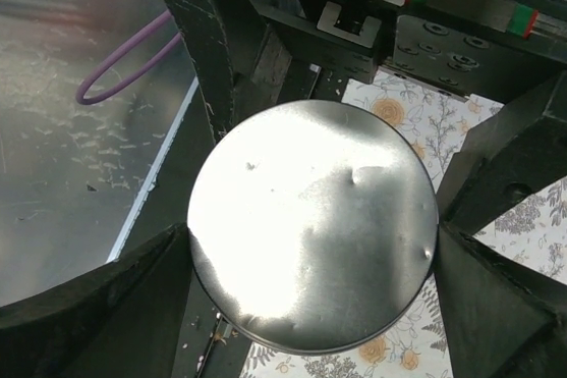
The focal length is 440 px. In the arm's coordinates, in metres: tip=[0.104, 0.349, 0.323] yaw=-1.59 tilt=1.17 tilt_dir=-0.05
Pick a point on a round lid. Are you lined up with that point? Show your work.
Round lid: at (312, 211)
Spot straight below the gripper: (312, 232)
Gap right in the image ≈ -0.001 m
Gap up in the image ≈ 0.005 m
Image right, in the arm's axes = (cos(yaw), sin(yaw)) = (cos(-1.59), sin(-1.59)) = (-0.019, -1.000)
Image up, in the arm's axes = (-sin(yaw), cos(yaw)) = (1.000, -0.019)
Move = gap right · image right + gap up · image up = -0.001 · (-0.019, -1.000) + 0.005 · (1.000, -0.019) = (0.005, 0.001) m
Goal = tip + move = (0.104, 0.349) + (0.005, 0.001) = (0.109, 0.350) m
Distance to move = √(0.005² + 0.001²) = 0.005 m
Lined up (within 0.02 m)? 0.005 < 0.02, so yes
